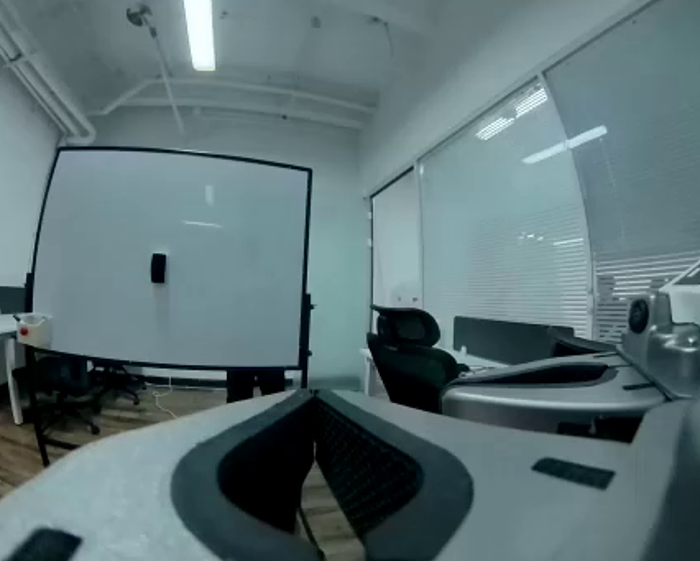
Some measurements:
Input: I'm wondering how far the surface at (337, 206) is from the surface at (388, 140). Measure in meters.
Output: Approximately 0.958 meters.
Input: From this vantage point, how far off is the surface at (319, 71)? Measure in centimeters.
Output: 224.3 centimeters from the camera.
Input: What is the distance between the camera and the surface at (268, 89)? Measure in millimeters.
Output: Looks like 2277 millimeters.
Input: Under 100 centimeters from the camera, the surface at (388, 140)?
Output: no
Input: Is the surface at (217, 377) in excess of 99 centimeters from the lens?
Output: yes
